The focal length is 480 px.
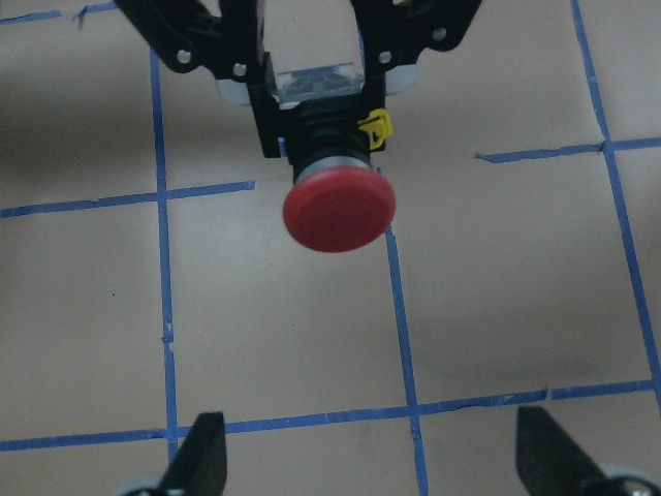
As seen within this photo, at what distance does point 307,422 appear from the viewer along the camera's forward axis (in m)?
0.47

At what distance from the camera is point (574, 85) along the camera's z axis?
516 mm

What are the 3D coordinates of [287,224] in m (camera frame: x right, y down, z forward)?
(-0.018, -0.007, 0.177)

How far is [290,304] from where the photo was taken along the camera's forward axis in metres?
0.49

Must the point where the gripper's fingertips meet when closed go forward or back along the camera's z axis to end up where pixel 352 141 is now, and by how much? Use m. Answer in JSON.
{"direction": "forward", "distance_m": 0.024}

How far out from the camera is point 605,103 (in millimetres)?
510

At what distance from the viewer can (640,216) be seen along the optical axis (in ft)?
1.60

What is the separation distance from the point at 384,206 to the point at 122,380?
0.42 meters

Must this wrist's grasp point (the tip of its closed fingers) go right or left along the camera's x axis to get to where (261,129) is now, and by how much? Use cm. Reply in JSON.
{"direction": "left", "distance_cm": 4.1}

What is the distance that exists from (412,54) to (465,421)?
0.39 meters

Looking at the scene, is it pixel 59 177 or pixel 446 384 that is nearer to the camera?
pixel 446 384

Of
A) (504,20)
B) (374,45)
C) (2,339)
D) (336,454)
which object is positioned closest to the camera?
(374,45)

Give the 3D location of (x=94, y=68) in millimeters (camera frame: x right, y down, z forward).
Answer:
(-279, -203, 549)

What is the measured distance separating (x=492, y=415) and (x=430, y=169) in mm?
254

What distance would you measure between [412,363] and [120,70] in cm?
45.9

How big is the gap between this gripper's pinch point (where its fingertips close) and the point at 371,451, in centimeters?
33.3

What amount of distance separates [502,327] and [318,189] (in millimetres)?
367

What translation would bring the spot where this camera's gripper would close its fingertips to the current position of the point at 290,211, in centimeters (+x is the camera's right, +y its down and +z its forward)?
(-2.7, -7.2, 1.4)

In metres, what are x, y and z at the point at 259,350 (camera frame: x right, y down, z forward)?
(-0.077, 0.107, 0.484)

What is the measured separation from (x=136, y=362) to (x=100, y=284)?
91 millimetres

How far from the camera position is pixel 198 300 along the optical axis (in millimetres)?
496

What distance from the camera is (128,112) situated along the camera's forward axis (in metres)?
0.54

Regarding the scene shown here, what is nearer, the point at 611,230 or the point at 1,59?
the point at 611,230

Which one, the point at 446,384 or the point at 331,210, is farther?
the point at 446,384

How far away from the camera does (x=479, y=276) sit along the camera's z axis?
1.592 ft

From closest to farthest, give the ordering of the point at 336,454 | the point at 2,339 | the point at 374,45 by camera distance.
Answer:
the point at 374,45 → the point at 336,454 → the point at 2,339

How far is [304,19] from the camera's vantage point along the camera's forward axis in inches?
21.52
